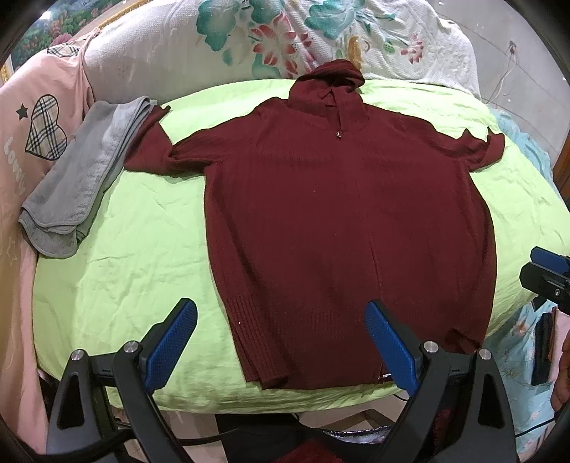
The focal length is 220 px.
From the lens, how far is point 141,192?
1.114 feet

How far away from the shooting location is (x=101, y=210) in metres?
0.330

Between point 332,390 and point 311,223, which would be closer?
point 332,390

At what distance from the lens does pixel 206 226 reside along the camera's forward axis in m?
0.271

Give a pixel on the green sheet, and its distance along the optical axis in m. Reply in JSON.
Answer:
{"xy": [143, 249], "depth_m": 0.271}

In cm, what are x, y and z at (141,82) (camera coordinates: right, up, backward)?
(-40.7, 46.2, -42.0)

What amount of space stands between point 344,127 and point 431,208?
9.81 inches

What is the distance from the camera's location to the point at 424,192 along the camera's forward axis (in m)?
0.285

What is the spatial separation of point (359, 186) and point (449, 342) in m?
0.245

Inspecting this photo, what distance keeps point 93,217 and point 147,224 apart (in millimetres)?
166

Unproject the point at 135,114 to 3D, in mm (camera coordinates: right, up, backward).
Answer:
(-378, 324, -407)

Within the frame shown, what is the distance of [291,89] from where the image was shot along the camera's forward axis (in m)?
0.445

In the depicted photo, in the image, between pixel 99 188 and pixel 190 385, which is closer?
pixel 190 385

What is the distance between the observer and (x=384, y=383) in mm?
191

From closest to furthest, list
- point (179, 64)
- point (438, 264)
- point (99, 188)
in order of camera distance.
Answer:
point (438, 264)
point (99, 188)
point (179, 64)

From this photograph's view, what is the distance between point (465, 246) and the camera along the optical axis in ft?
0.746

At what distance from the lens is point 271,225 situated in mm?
270

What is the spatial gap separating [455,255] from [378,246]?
118 mm
